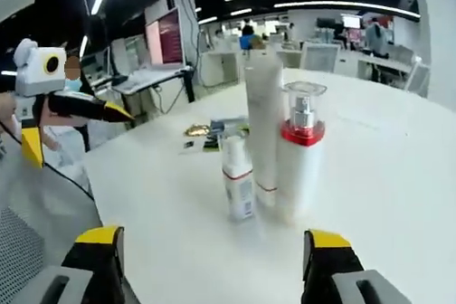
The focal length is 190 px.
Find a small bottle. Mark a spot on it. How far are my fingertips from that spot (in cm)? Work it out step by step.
Where the fingertips would meet: pixel (222, 219), depth ≈ 12.8 cm
Small bottle: pixel (236, 163), depth ≈ 18.5 cm
Ahead = object depth − fingertip depth = 18.5 − 12.8 = 5.7 cm
Right of the fingertips ≈ 1.8 cm
Down from the fingertips ≈ -3.4 cm
Total distance = √(ahead² + right² + down²) = √(5.7² + 1.8² + (-3.4)²) = 6.9 cm
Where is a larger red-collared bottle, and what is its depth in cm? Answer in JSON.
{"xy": [302, 128], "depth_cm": 15.3}
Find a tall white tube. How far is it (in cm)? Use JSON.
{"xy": [262, 66], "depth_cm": 17.0}
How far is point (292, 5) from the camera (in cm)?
395.5
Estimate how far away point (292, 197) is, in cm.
18.8
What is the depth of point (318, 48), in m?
1.38
